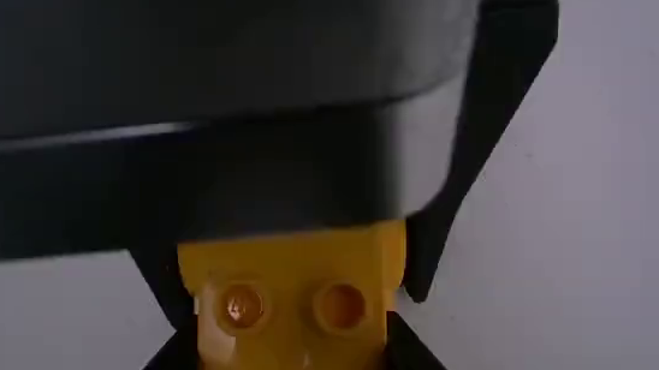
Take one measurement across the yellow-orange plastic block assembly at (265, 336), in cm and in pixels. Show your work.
Actual size: about 3.1 cm
Opposite edges: (199, 336), (385, 336)
Size in the image = 385 - 199 = 186 px
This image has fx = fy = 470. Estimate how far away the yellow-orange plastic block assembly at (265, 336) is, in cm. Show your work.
Distance from the camera = focal length * actual size / size in the image = 470 * 3.1 / 186 = 7.8 cm
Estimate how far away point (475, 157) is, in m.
0.097
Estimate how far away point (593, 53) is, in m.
0.152
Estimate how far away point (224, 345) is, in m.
0.077
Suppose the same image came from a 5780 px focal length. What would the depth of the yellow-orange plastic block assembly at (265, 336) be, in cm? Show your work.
Distance from the camera = focal length * actual size / size in the image = 5780 * 3.1 / 186 = 96.3 cm
